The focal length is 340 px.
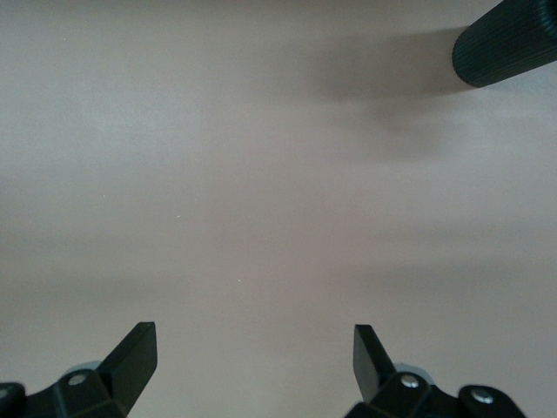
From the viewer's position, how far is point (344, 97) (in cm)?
53.7

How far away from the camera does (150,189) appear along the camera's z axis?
1.857 feet

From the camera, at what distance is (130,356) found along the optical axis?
123mm

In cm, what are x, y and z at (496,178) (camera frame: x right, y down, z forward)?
(35.5, -5.2, 55.0)

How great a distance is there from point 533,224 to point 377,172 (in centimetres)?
28.0

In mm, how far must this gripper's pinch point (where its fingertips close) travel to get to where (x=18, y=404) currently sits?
93

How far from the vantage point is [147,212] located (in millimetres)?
572

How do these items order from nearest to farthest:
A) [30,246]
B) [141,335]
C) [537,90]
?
[141,335] → [537,90] → [30,246]

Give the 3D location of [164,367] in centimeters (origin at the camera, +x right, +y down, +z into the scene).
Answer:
(-21.4, 28.9, 61.4)

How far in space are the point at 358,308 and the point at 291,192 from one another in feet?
0.77

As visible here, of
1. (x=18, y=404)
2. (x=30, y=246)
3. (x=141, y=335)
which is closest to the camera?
(x=18, y=404)

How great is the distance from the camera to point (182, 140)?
0.55 m

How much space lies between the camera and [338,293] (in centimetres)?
58.5

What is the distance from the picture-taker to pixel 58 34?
0.53m

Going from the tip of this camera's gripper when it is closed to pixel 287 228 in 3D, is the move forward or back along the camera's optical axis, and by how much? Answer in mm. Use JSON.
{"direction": "forward", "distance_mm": 407}

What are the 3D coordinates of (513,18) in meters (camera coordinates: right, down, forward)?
(0.262, -0.216, 0.376)

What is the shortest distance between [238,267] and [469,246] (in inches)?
15.54

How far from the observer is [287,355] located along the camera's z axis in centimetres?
60.5

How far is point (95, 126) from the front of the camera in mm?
553

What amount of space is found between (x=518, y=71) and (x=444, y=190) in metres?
0.19

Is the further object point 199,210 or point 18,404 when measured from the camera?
point 199,210

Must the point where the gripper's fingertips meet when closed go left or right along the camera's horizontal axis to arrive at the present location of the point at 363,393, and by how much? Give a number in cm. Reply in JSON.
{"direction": "right", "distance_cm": 4.5}

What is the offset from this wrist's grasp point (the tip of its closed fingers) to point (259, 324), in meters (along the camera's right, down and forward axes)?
(-0.026, 0.143, 0.433)

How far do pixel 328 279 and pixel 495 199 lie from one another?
30.8 cm

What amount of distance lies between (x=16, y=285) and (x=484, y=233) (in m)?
0.82

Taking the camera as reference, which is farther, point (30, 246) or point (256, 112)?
point (30, 246)
